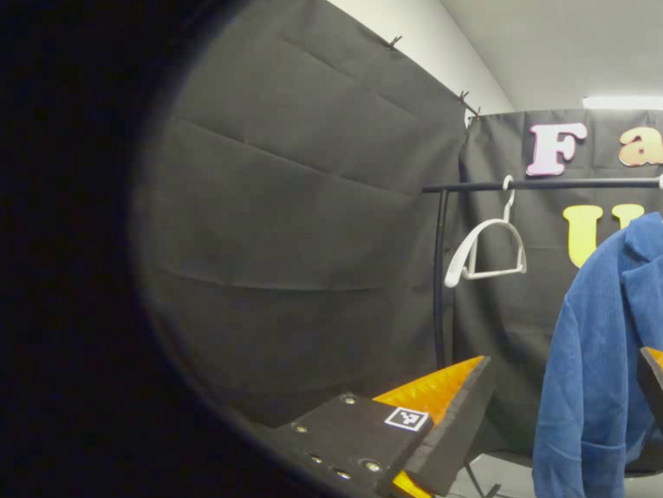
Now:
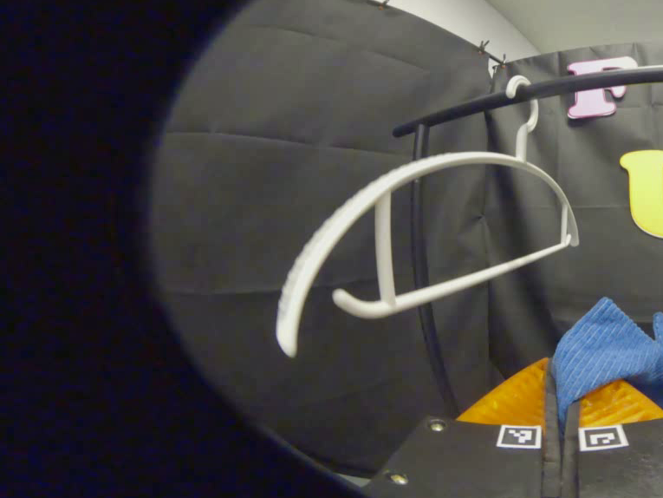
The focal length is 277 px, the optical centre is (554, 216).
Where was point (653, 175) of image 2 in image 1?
[588, 225]
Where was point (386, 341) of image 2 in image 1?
[369, 341]
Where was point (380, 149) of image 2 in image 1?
[378, 185]
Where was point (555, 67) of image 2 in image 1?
[521, 126]
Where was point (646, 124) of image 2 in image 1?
[587, 183]
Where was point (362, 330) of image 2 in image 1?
[353, 330]
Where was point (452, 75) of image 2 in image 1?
[438, 124]
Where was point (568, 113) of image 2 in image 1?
[527, 170]
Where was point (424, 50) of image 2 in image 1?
[419, 101]
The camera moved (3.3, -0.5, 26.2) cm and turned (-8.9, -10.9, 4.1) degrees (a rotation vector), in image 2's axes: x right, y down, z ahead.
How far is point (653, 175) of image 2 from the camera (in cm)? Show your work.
Match in image 1: (588, 225)
Lens distortion: too large to triangulate
Estimated depth: about 80.5 cm
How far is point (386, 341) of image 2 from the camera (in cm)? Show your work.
Match in image 1: (369, 341)
Lens distortion: too large to triangulate
Estimated depth: about 59.7 cm
